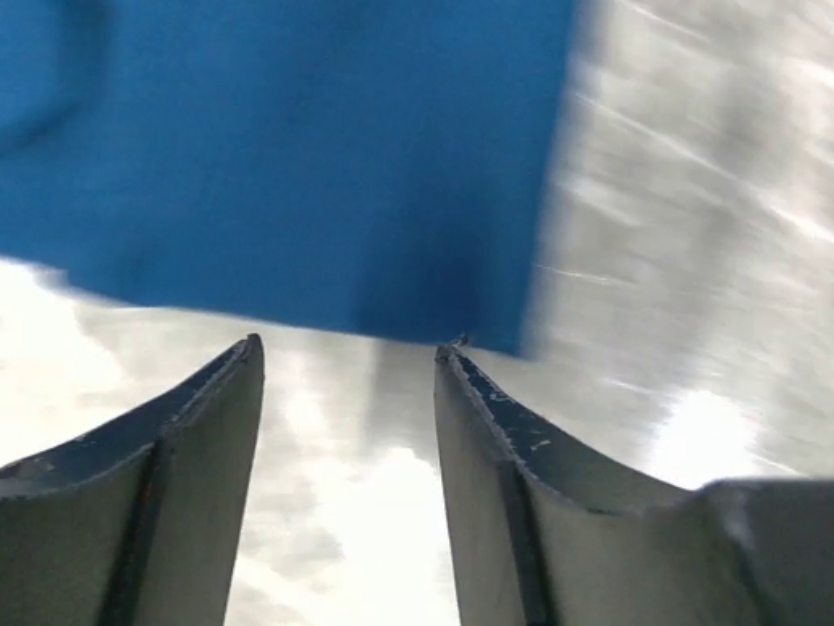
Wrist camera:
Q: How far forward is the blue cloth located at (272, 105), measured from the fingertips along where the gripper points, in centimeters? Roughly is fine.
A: 12 centimeters
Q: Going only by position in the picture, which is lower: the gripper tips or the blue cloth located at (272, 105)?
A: the gripper tips
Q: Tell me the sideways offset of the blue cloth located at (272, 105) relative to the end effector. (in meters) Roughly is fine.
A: 0.03 meters to the left
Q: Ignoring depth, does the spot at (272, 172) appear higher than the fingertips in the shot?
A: yes
